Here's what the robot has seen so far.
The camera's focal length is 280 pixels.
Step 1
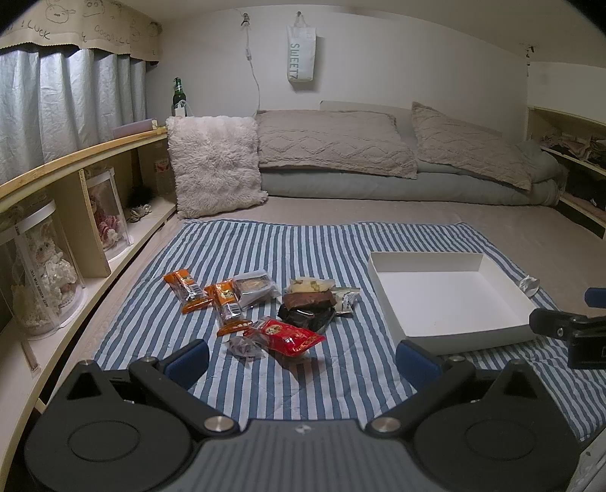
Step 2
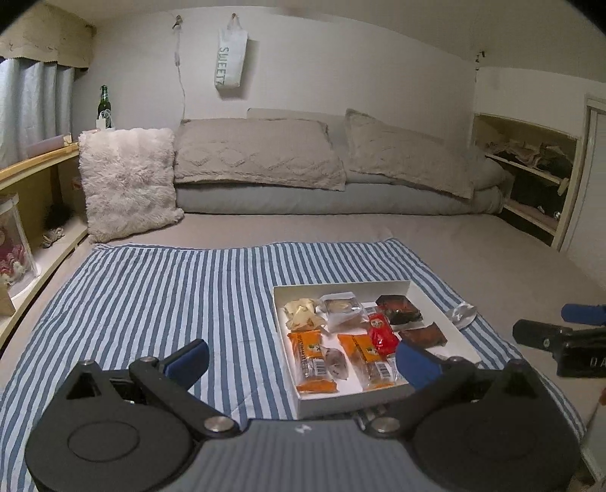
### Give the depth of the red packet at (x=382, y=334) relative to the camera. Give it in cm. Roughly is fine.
48 cm from the camera.

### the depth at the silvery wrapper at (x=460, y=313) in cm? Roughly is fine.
Somewhere near 54 cm.

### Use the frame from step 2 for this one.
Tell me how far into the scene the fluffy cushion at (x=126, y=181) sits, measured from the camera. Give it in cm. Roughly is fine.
I'd say 71 cm.

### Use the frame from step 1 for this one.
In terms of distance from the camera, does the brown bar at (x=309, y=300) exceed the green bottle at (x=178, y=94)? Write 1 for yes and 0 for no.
0

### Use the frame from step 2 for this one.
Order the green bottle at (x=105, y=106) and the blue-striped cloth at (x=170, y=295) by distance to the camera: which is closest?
The blue-striped cloth is closest.

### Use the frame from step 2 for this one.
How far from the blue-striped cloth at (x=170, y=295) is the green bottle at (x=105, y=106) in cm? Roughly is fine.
About 111 cm, straight-line.

